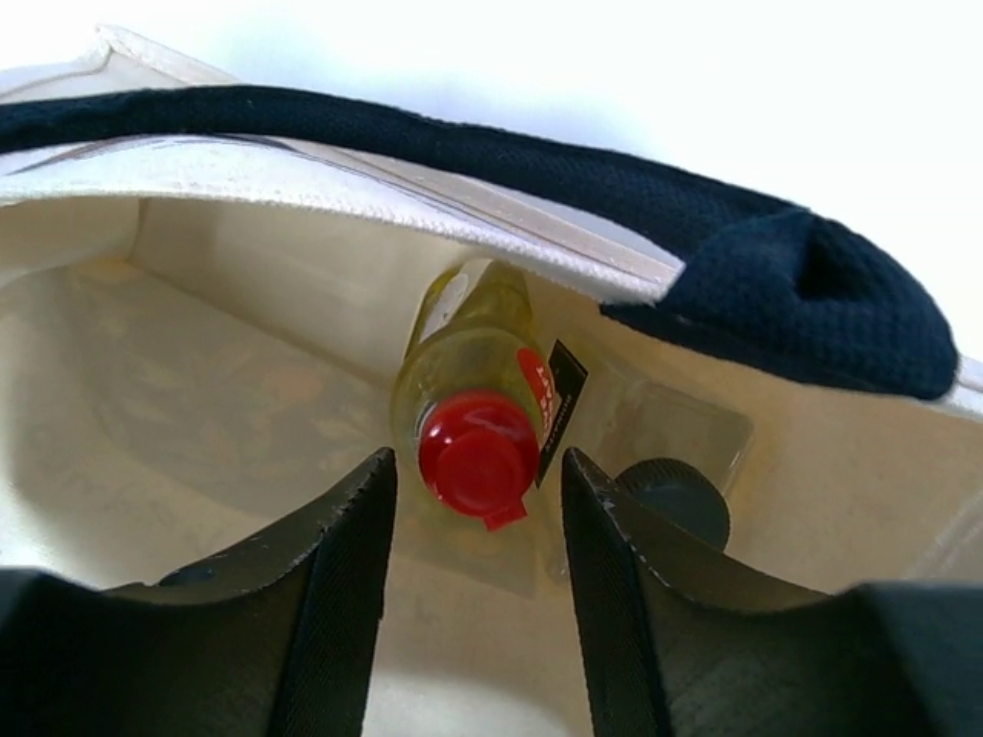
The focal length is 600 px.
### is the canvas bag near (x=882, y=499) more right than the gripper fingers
yes

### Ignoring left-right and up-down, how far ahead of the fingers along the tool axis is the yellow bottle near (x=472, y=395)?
about 0.011 m

